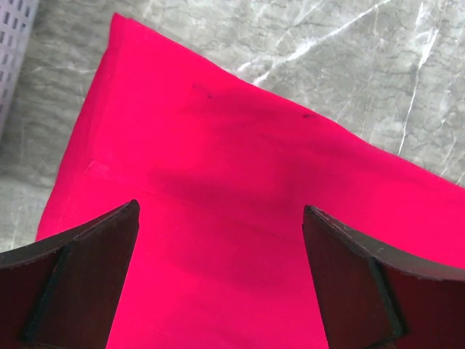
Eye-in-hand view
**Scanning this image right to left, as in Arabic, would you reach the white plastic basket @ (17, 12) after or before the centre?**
After

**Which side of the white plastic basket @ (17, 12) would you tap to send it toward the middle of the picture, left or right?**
Left

